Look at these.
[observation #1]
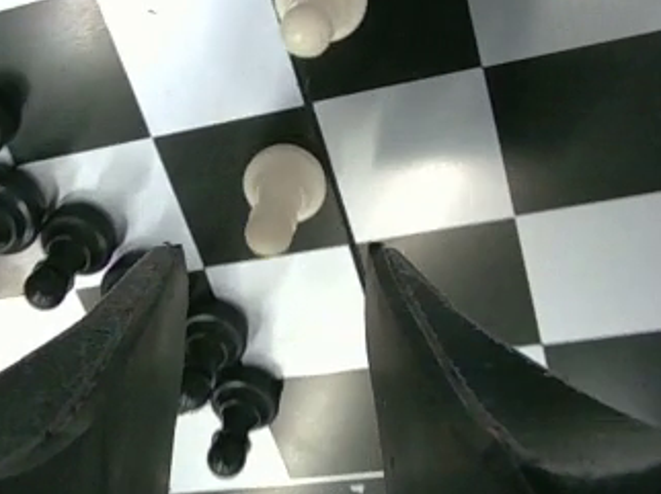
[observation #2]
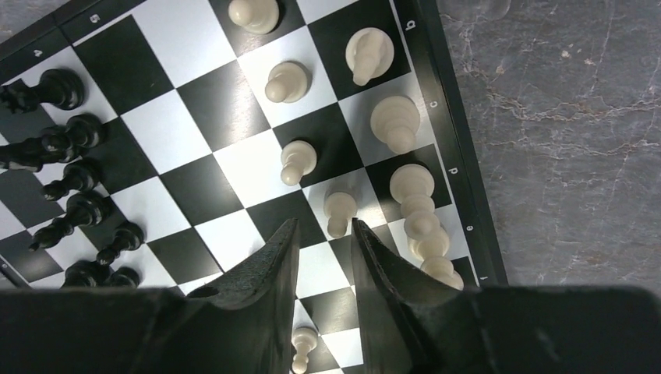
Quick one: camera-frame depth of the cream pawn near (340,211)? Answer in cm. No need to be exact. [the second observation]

In camera coordinates, the cream pawn near (340,211) has a depth of 16 cm.

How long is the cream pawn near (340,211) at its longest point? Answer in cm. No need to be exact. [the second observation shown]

At full length, the cream pawn near (340,211) measures close to 2 cm.

